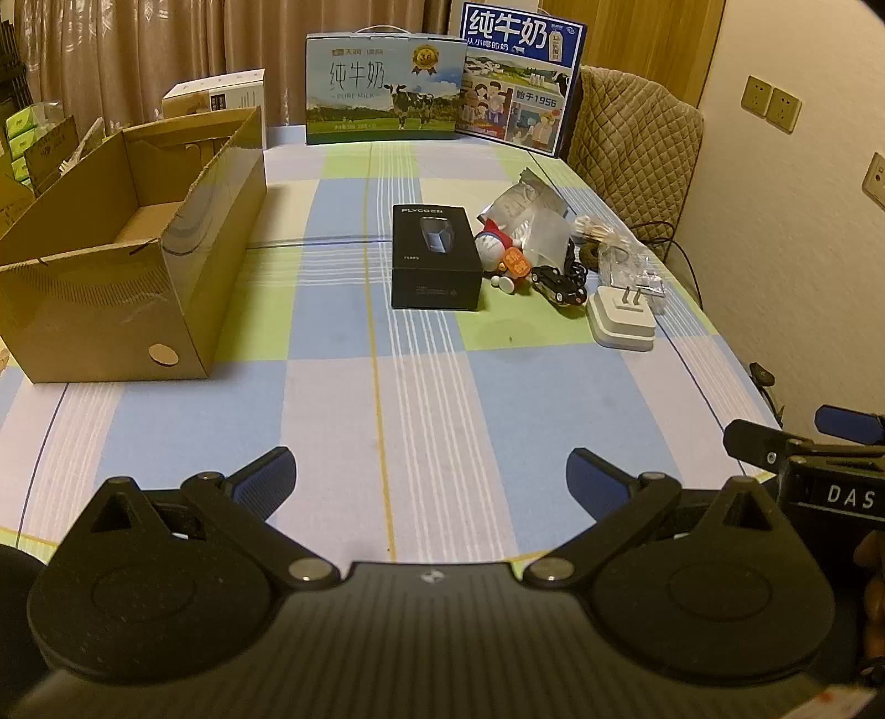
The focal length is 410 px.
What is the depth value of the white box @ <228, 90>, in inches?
Around 20.1 in

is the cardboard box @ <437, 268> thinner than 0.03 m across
No

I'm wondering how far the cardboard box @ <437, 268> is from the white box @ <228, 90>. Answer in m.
Around 0.510 m

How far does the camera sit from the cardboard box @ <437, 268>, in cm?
Around 34.5 cm

